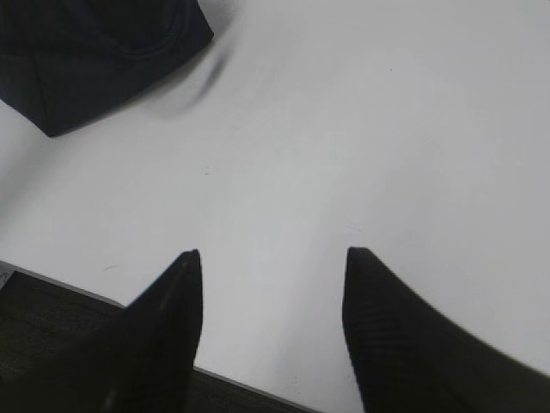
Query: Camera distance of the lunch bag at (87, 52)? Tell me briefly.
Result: Somewhere near 38.7 cm.
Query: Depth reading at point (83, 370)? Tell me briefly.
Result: Maybe 6.6 cm.
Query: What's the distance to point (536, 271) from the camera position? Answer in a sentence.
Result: The camera is 35.8 cm from point (536, 271).
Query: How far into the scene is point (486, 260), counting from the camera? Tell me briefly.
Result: Close to 36.4 cm.
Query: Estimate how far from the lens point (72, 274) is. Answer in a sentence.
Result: It's about 36.3 cm away.
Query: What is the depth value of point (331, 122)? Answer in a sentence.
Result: It's roughly 46.1 cm from the lens.
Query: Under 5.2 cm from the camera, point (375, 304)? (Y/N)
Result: N
